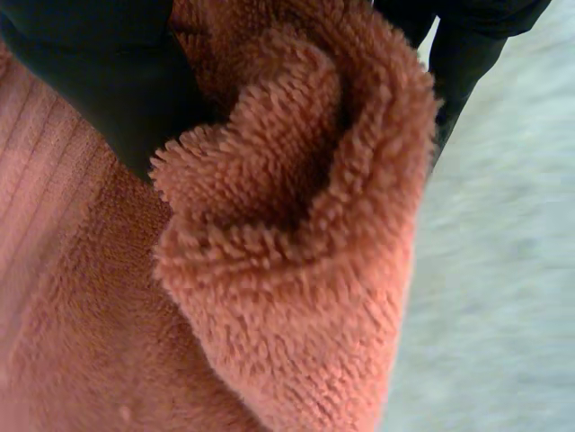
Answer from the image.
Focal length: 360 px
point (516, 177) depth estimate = 52.2 centimeters.
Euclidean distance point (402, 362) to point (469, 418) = 10.2 centimeters.
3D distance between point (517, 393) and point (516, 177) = 29.7 centimeters.
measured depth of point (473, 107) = 57.2 centimeters.
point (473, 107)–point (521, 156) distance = 10.9 centimeters.
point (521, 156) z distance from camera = 52.8 centimeters.
